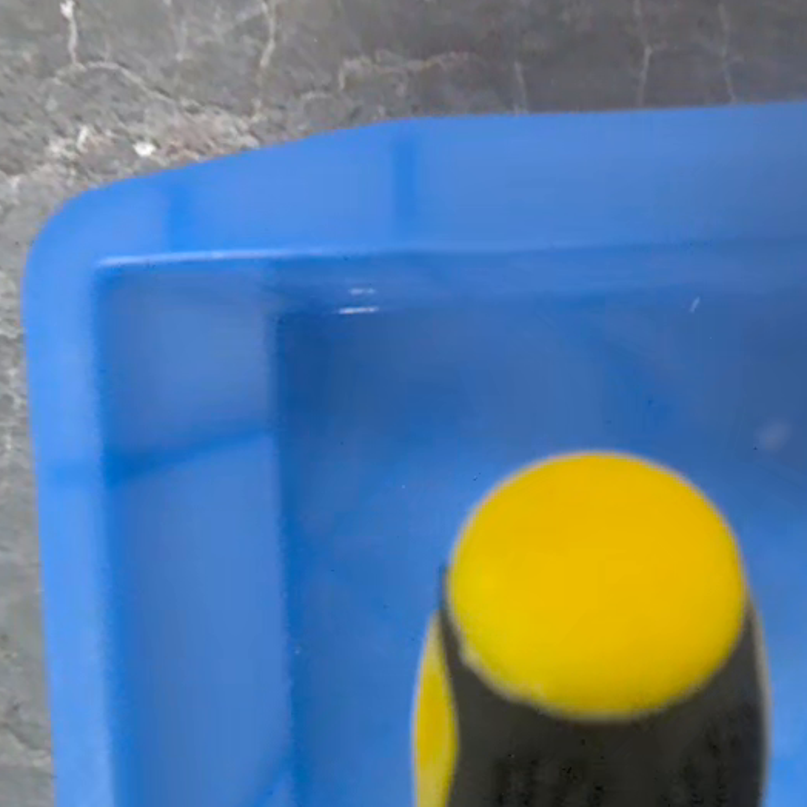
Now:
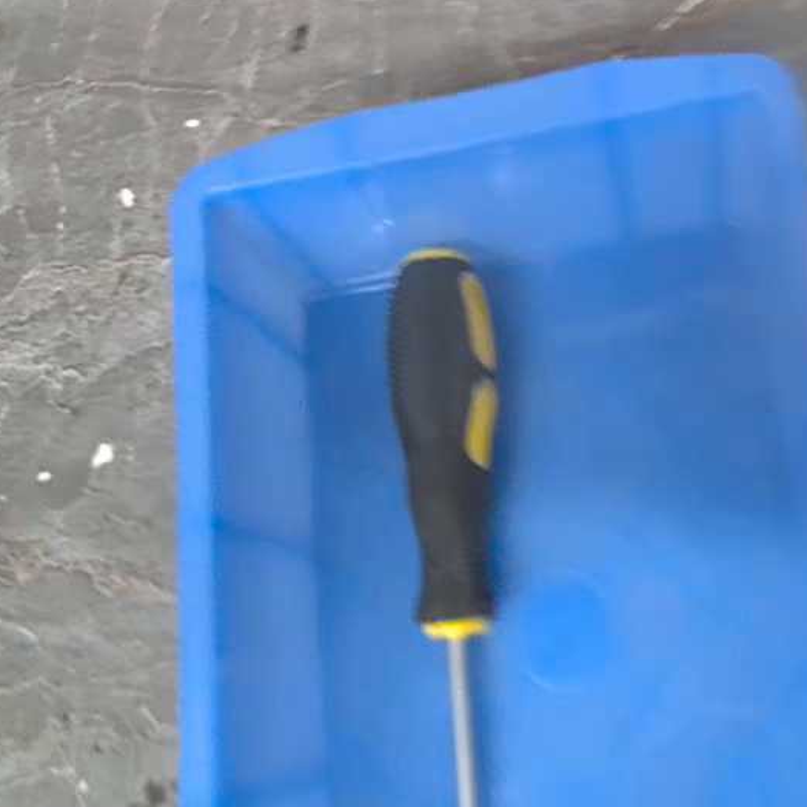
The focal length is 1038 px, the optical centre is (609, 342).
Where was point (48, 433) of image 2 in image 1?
out of view
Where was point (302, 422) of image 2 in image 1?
[270, 530]
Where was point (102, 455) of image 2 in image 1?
out of view
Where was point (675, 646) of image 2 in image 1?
out of view
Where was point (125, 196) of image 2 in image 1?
out of view
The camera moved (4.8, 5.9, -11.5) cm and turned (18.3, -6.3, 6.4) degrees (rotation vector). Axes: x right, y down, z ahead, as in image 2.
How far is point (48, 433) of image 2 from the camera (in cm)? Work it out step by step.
Match in image 1: out of view, so can't triangulate
Depth by eye ~ 27.2 cm
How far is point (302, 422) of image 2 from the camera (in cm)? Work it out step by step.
Match in image 1: (270, 530)
Lens distortion: small, but non-square pixels can throw off triangulation
Depth by eye ~ 25.6 cm
